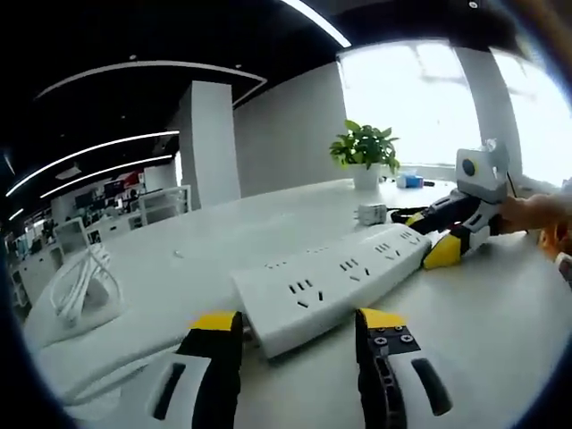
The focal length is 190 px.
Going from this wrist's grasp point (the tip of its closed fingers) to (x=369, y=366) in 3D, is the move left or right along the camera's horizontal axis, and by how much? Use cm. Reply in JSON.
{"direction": "right", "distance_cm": 3.6}

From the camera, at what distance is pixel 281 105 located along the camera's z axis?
242.5 cm

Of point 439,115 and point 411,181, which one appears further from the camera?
point 439,115

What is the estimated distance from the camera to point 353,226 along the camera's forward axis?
1.086 feet

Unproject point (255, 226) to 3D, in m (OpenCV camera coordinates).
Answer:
(-0.084, 0.004, 0.398)

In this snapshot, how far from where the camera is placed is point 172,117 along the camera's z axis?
8.659ft

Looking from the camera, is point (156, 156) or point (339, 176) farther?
point (156, 156)

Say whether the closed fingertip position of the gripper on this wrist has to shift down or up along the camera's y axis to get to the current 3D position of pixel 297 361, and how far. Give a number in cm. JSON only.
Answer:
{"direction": "down", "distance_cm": 3.1}

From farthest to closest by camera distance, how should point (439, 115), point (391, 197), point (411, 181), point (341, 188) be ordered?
point (439, 115) > point (341, 188) > point (411, 181) > point (391, 197)

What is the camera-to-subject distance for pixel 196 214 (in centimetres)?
65.3

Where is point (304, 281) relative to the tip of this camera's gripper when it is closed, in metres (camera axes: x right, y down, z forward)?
(0.009, -0.011, 0.003)

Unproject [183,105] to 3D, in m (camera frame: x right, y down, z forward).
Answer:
(-1.632, -1.751, 2.025)

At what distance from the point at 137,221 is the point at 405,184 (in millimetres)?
2491

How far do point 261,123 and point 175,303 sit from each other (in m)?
3.087

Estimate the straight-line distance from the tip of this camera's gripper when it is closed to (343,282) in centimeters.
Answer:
3.9

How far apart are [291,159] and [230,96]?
1.424 m

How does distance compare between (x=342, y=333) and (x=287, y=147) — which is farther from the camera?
(x=287, y=147)

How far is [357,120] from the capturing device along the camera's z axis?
6.468 ft

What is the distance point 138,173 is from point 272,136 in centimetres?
362.9

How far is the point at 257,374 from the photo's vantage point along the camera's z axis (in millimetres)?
83

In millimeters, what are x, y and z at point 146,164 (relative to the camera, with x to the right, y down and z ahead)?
(-3763, -1544, 3528)

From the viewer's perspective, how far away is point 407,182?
838mm

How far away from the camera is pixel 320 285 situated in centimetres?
12.5

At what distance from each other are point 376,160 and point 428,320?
84.1cm

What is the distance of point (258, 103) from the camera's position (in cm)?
261.4

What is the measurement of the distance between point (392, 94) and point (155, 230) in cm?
245.4

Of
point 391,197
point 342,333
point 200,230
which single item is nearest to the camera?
point 342,333
